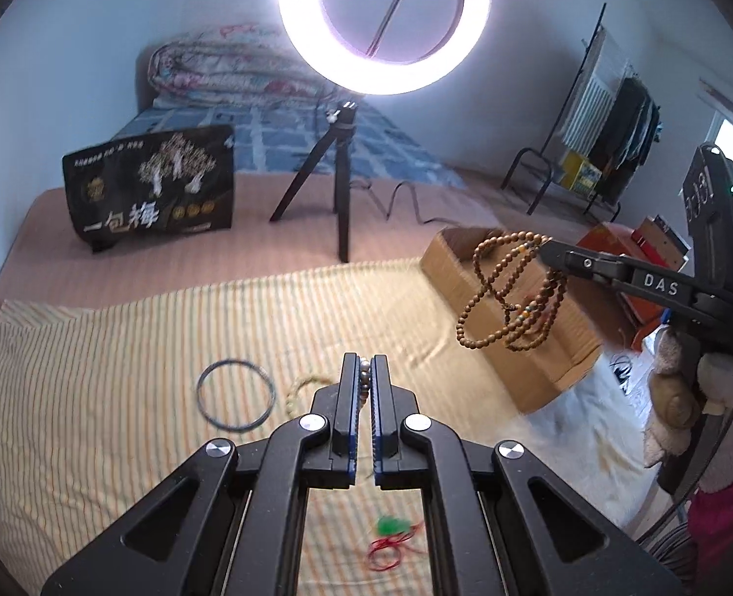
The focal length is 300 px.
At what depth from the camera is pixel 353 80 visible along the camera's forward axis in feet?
0.848

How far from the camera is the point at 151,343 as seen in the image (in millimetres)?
237

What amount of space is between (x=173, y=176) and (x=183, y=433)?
0.287 meters

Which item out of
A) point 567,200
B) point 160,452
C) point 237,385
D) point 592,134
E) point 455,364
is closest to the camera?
point 160,452

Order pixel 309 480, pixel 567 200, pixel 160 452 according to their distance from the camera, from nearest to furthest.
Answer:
1. pixel 309 480
2. pixel 160 452
3. pixel 567 200

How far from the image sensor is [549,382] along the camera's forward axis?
0.853ft

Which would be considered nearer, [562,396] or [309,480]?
[309,480]

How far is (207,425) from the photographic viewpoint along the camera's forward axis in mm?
210

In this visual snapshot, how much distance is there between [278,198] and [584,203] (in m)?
3.175

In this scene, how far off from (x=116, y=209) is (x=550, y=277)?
1.454ft

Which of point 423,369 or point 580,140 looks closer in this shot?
point 423,369

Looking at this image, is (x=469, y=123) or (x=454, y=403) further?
(x=469, y=123)

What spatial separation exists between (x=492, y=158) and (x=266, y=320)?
86.43 inches

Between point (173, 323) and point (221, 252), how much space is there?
4.83 inches

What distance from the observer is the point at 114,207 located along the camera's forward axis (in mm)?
253

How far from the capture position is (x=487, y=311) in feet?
1.040

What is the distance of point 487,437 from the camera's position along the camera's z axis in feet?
0.894

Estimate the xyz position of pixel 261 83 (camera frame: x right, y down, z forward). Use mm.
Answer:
(-366, -742, 807)

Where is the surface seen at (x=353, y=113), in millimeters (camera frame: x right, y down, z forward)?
(-15, -217, 308)

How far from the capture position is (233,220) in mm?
396

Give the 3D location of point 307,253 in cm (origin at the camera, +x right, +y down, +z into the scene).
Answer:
(-7.9, -5.8, 39.2)

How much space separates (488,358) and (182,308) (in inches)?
13.79

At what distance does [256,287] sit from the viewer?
0.322m
